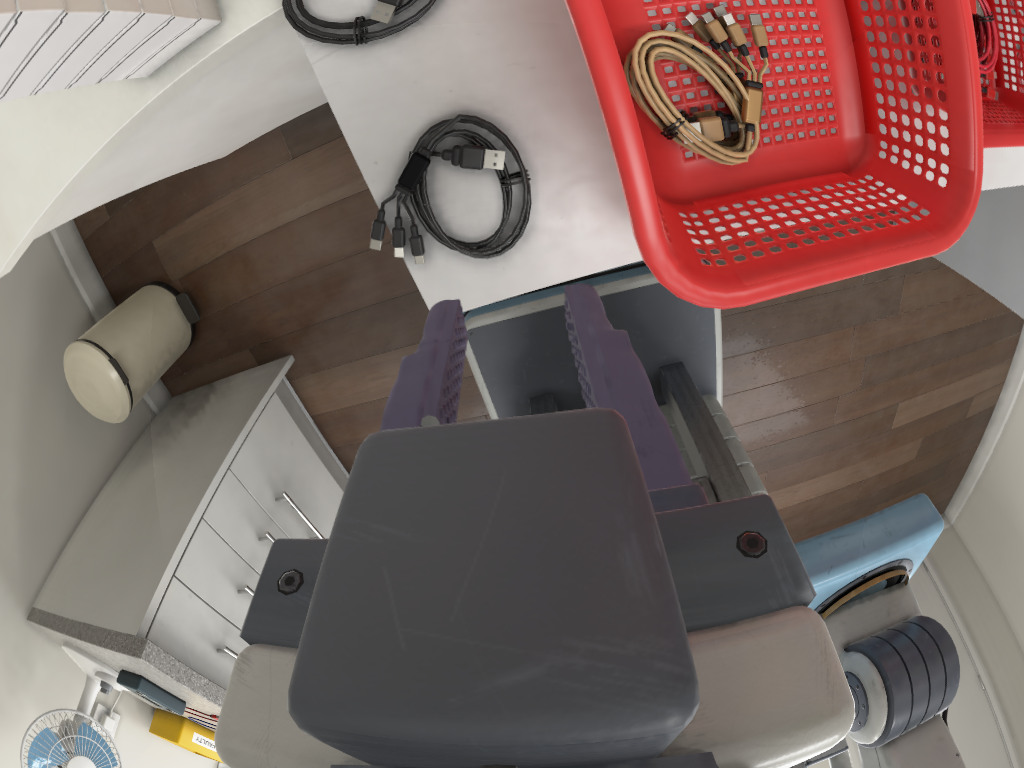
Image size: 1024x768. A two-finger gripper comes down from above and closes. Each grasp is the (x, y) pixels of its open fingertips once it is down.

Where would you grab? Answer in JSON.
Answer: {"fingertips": [[387, 160], [451, 191]]}

